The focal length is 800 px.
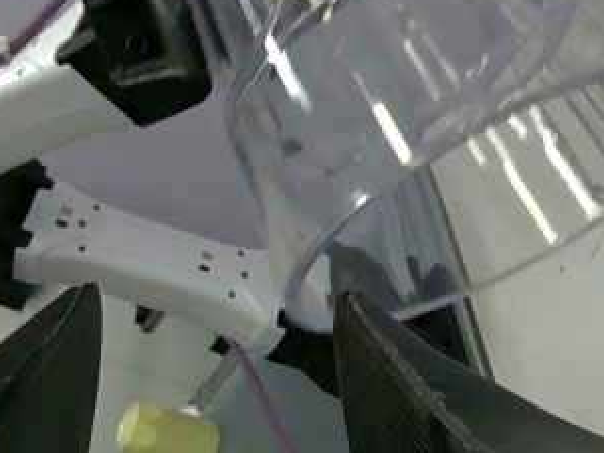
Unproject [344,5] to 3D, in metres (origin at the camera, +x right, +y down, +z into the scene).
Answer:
(0.007, -0.039, 0.140)

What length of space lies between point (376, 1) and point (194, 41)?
0.049 meters

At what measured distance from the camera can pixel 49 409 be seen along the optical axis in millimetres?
101

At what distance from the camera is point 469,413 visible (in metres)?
0.090

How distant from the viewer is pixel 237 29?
15.5cm

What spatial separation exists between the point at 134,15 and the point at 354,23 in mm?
90

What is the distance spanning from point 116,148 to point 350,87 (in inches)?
29.27

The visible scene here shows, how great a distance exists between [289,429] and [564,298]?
0.395 metres

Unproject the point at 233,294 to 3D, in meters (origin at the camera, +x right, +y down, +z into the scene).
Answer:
(-0.049, 0.047, 0.564)

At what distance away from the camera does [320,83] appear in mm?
143

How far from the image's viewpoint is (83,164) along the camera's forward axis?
2.831 ft

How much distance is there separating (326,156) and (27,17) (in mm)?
683

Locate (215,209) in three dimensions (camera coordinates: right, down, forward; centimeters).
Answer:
(-10.0, -2.0, 90.6)

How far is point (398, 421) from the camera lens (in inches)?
3.93

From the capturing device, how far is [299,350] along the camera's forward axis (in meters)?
0.576

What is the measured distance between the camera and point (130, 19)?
21.0cm

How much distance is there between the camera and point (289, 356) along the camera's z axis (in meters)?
0.584

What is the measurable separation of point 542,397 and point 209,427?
55.2cm
